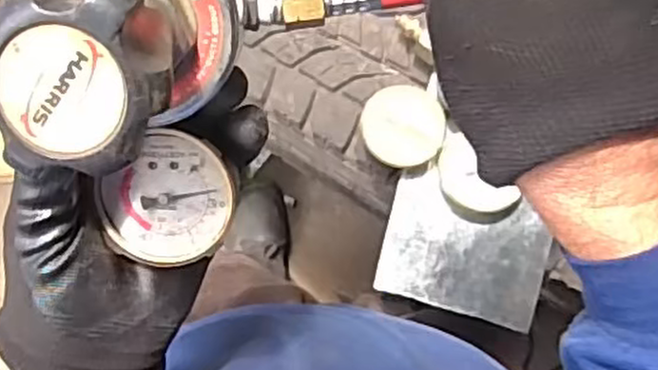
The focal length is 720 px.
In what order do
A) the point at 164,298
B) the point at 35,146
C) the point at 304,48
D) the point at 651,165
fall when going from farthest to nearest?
1. the point at 304,48
2. the point at 164,298
3. the point at 651,165
4. the point at 35,146

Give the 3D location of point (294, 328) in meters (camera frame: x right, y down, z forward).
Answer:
(-0.023, 0.082, 0.437)

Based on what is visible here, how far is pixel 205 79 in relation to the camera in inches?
9.99

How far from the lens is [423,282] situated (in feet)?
2.211

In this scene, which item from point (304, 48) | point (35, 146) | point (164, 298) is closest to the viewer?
point (35, 146)

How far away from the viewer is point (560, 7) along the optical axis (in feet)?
0.763

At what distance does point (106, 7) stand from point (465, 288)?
1.790 ft

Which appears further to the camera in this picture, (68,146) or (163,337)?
(163,337)

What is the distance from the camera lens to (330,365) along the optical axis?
0.386 metres

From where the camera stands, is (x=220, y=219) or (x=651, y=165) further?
(x=220, y=219)

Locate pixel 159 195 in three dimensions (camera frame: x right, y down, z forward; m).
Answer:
(-0.072, 0.005, 0.303)

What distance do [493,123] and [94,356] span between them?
189 mm

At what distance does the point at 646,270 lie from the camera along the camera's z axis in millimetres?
269

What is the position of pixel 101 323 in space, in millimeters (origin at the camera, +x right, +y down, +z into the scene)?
(-96, 58, 302)

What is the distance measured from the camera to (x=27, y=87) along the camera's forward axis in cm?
18.1

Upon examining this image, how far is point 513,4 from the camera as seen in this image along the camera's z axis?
0.237 metres

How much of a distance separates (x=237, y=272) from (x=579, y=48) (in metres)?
0.622

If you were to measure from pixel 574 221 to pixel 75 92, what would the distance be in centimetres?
17.7

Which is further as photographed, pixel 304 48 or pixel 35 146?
pixel 304 48

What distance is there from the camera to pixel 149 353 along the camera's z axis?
1.076 feet

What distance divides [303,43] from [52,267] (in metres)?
0.471

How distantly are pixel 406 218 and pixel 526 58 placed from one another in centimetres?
44.0

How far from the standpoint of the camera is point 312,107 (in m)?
0.715
